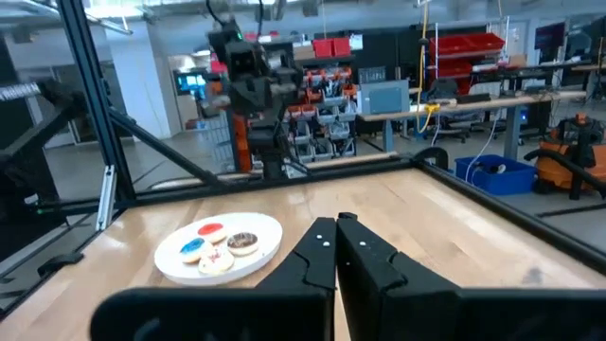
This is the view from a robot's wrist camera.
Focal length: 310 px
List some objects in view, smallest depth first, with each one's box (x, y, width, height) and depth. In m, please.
- frosted donut: [198, 248, 37, 27], 0.427 m
- frosted donut: [180, 238, 31, 25], 0.452 m
- wooden workbench: [0, 170, 606, 171], 0.456 m
- frosted donut: [227, 232, 31, 25], 0.467 m
- frosted donut: [198, 223, 28, 20], 0.496 m
- white round plate: [154, 212, 128, 74], 0.497 m
- orange vacuum cleaner: [525, 114, 81, 86], 1.955 m
- red storage bin: [333, 38, 18, 19], 2.024 m
- red storage bin: [312, 39, 21, 19], 2.027 m
- blue plastic bin: [454, 154, 82, 41], 2.083 m
- wooden workbench: [360, 91, 226, 30], 2.144 m
- red storage bin: [468, 33, 37, 19], 3.444 m
- red storage bin: [430, 35, 39, 23], 3.468 m
- red storage bin: [429, 61, 43, 18], 3.518 m
- computer monitor: [535, 22, 30, 28], 3.675 m

